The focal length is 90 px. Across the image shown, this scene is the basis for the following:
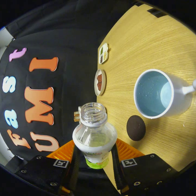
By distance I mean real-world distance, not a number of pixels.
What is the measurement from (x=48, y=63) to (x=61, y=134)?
0.778 meters

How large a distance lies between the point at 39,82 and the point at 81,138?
79.8 cm

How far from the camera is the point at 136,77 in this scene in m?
0.316

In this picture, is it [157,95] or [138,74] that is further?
[138,74]

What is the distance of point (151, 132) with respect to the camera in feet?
0.751

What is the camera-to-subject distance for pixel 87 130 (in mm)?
99

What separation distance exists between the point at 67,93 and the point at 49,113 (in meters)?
0.265

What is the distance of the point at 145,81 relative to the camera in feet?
0.540

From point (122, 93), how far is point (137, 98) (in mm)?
239

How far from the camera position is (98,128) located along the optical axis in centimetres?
9.8

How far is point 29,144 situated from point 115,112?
97.2 cm

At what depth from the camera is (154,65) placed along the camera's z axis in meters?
0.229

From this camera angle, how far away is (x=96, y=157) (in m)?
0.106

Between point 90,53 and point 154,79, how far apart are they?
2.688ft

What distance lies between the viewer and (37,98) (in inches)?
26.10

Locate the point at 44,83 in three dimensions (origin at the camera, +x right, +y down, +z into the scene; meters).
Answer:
(-0.472, -0.152, 0.687)

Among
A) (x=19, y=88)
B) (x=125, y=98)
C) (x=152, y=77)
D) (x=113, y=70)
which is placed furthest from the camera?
(x=19, y=88)

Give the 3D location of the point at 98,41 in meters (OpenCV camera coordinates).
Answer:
(0.011, -0.755, 0.826)

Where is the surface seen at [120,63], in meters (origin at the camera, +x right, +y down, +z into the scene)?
(0.114, -0.204, 0.415)

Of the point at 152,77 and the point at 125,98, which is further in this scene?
the point at 125,98

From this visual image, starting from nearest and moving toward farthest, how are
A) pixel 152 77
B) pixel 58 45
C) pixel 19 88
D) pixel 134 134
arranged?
1. pixel 152 77
2. pixel 134 134
3. pixel 19 88
4. pixel 58 45

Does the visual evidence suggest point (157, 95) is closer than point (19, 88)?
Yes

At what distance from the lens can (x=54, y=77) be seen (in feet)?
2.337
